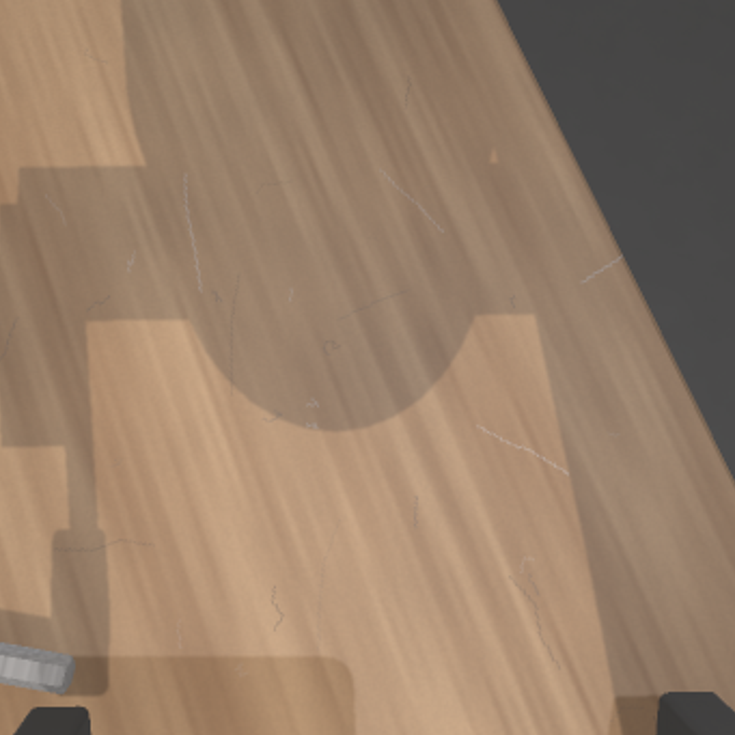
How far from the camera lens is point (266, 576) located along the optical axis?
0.126 meters

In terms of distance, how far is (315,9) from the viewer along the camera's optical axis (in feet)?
0.542

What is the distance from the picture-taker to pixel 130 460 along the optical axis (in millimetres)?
131

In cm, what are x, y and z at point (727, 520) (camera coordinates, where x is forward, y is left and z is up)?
(13.6, -6.8, -3.0)

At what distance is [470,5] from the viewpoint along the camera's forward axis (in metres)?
0.168

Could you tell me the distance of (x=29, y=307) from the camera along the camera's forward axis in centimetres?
13.9

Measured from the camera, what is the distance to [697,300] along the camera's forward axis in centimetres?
101.1

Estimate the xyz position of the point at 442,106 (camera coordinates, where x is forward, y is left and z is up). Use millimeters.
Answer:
(160, -15, 54)

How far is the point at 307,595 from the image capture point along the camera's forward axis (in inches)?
4.94

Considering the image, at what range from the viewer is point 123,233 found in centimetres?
14.5

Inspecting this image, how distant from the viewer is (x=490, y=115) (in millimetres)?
160

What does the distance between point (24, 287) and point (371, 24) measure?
0.306ft

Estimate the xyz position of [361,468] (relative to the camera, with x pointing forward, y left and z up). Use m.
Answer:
(0.134, 0.002, -0.020)

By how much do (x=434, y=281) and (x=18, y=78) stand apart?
9.8cm
